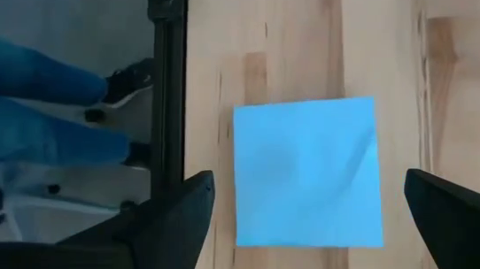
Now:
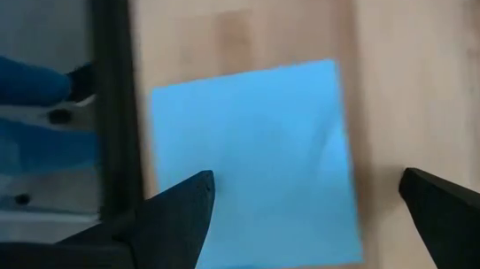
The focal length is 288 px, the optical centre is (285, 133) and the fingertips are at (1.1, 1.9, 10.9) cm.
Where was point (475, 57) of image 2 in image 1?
[425, 96]
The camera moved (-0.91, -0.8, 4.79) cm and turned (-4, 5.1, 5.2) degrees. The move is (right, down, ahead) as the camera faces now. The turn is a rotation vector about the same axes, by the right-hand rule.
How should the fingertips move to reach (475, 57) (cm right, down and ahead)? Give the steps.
In image 1: (425, 96)
Lens distortion: small
Corrected for the turn = (425, 96) rotated by (4, -5.1, -5.2) degrees = (391, 66)
Parallax in x = 391 - 475 = -84 px
Pixels from centre = 391 - 285 = 106 px
Depth = (focal length * move right - pixels from centre * move ahead) / parallax = (288 * (-0.91) - 106 * 4.79) / (-84) = (-262.08 - 507.74) / (-84) = -769.82 / (-84) = 9.2 cm
Right of the camera = (x - centre x) * depth / focal length = (475 - 285) * 9.2 / 288 = 6.1 cm
Down from the camera = (y - centre y) * depth / focal length = (57 - 133) * 9.2 / 288 = -2.4 cm
From the fingertips = (right, down, depth) - fingertips = (6.1, -2.4, 9.2) - (1.1, 1.9, 10.9) = (5.0, -4.3, -1.7) cm
Between the fingers? no
